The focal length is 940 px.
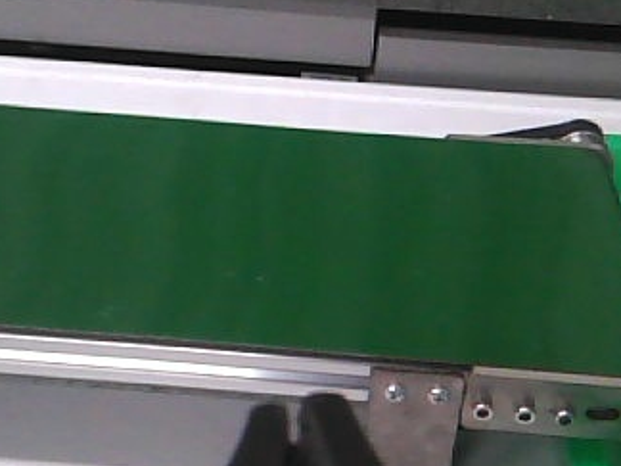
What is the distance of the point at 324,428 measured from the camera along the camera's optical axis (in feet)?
0.34

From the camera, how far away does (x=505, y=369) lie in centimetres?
33.6

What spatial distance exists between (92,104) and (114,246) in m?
0.24

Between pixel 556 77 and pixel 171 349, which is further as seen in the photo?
pixel 556 77

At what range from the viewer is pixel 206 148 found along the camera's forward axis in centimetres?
43.3

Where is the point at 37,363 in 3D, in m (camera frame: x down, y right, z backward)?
(0.048, -0.100, -0.344)

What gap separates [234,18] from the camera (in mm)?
613

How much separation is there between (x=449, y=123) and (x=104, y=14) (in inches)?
9.32

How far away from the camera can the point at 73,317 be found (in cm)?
34.4

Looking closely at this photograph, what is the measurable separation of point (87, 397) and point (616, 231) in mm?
237

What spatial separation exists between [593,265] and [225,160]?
0.17 m

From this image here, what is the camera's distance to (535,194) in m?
0.42

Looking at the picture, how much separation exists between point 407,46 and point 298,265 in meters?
0.29

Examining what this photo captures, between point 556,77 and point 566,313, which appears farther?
point 556,77

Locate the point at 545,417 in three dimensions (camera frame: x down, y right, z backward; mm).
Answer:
(65, 83, -340)

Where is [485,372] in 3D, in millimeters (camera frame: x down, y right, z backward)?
(49, 61, -334)

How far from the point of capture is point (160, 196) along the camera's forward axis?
0.40 m

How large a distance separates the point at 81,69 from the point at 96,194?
0.25 meters

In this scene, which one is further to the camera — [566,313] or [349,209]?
[349,209]

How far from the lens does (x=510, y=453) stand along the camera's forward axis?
0.40 metres

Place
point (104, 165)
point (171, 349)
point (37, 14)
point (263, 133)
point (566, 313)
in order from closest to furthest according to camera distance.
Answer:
1. point (171, 349)
2. point (566, 313)
3. point (104, 165)
4. point (263, 133)
5. point (37, 14)

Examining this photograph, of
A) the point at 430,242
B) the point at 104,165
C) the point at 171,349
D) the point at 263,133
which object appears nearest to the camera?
the point at 171,349

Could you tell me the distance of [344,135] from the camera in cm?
44.8
